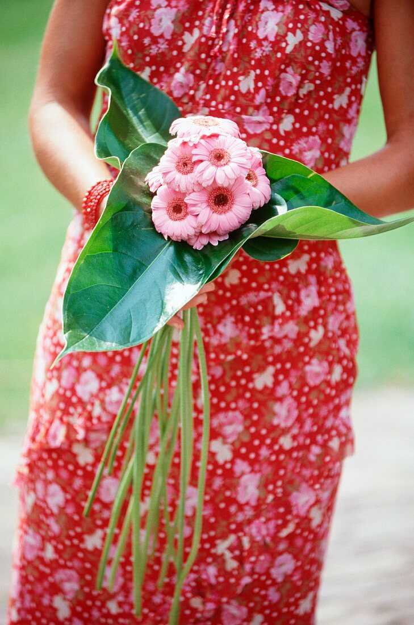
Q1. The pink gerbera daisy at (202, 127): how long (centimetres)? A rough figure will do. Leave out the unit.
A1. 8

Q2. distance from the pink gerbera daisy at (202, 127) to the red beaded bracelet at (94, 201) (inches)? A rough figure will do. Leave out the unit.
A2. 7

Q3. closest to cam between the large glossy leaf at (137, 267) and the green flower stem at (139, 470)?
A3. large glossy leaf

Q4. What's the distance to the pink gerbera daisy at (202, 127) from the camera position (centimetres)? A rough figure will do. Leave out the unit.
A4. 128

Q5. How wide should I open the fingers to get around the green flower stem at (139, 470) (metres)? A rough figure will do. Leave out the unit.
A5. 0.01

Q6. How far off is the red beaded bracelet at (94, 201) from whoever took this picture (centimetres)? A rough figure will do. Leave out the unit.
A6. 138

